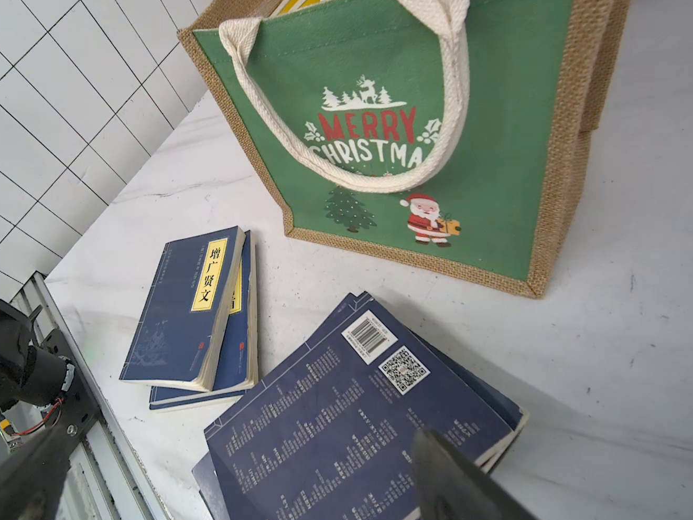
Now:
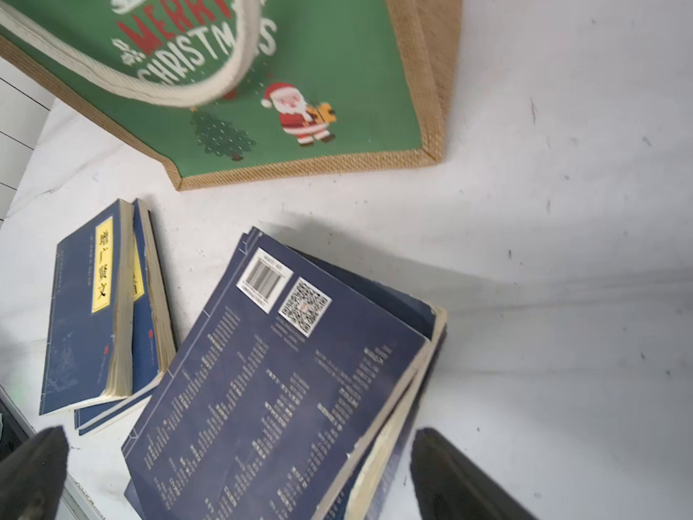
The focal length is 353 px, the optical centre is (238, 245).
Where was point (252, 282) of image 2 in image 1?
[357, 335]
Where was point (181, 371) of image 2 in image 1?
[274, 385]
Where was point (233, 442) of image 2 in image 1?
[315, 457]
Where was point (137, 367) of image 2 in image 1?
[221, 369]
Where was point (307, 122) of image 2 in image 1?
[432, 228]
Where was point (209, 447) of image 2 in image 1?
[292, 455]
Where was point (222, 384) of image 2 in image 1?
[313, 408]
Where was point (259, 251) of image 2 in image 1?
[368, 312]
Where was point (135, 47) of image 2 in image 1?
[321, 132]
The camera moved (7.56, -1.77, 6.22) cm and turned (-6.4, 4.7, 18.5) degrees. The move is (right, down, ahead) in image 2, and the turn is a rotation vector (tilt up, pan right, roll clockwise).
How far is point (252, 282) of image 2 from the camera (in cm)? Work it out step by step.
Same point in image 1: (357, 335)
Lens distortion: small
With the camera's turn undone = (357, 335) rotated by (6.4, -4.7, -18.5) degrees = (340, 257)
Parallax in x = 340 - 252 = 88 px
Pixels from centre = 340 - 238 = 102 px
Depth = (focal length * move right - pixels from centre * move ahead) / parallax = (353 * 7.56 - 102 * 6.22) / 88 = (2668.68 - 634.44) / 88 = 2034.24 / 88 = 23.1 cm
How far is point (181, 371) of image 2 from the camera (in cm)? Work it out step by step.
Same point in image 1: (274, 385)
Lens distortion: small, but non-square pixels can throw off triangulation
Depth by eye ≈ 24.9 cm
